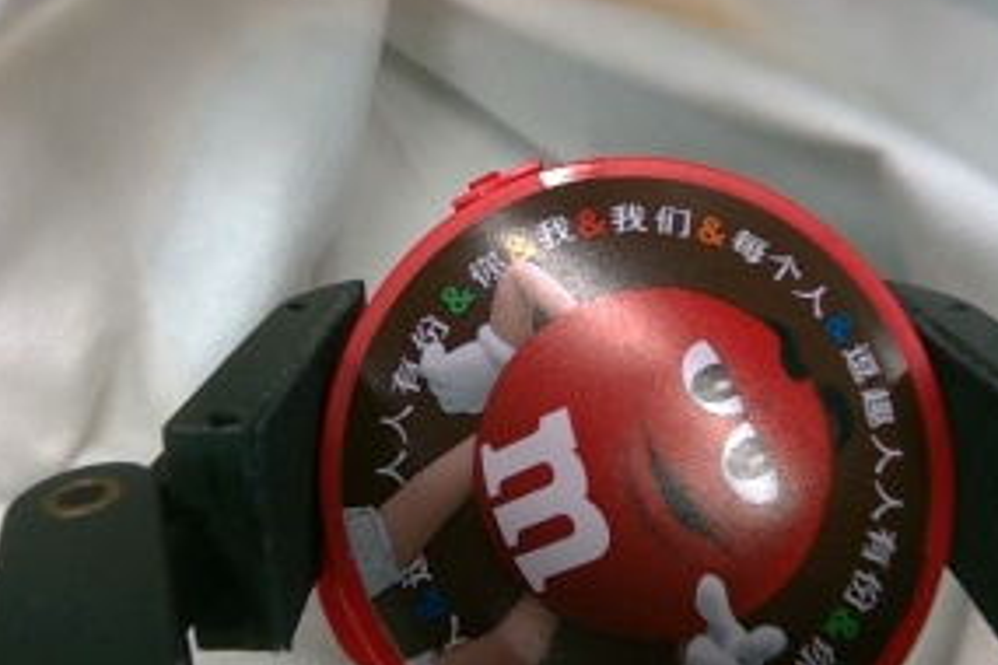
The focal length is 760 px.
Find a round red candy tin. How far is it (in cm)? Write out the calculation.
Location: (639, 498)
Edge pixels: (327, 428), (943, 428)
Apparent size = 943 - 327 = 616 px
Real size ≈ 5.7 cm
Depth = focal length * real size / apparent size = 760 * 5.7 / 616 = 7.0 cm
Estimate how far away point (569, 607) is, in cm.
6.7
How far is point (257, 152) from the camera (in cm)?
14.0
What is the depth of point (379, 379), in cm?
7.0
